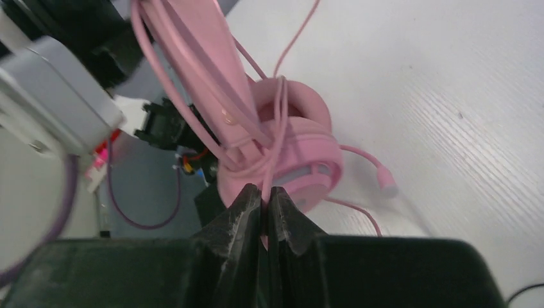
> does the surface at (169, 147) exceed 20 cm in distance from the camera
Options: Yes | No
Yes
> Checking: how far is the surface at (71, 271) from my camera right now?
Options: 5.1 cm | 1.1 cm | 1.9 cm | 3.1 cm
3.1 cm
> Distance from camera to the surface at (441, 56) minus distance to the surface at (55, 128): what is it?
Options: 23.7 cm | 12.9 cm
23.7 cm
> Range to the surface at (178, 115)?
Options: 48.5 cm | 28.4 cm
48.5 cm
